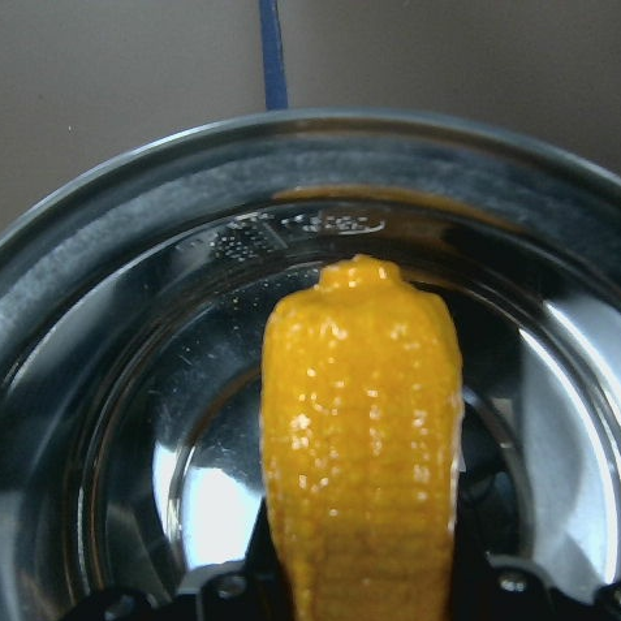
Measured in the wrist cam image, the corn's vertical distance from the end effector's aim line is 4.4 centimetres up.
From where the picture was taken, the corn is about 12.0 centimetres away.
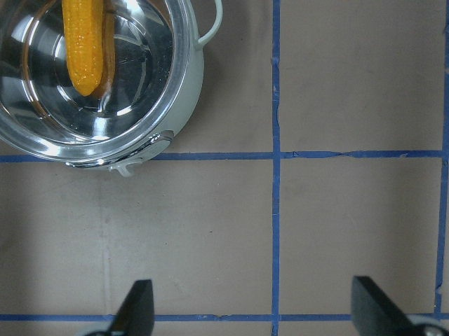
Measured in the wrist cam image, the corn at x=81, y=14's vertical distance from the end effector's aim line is 21.0 centimetres up.
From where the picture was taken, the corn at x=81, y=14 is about 35.8 centimetres away.
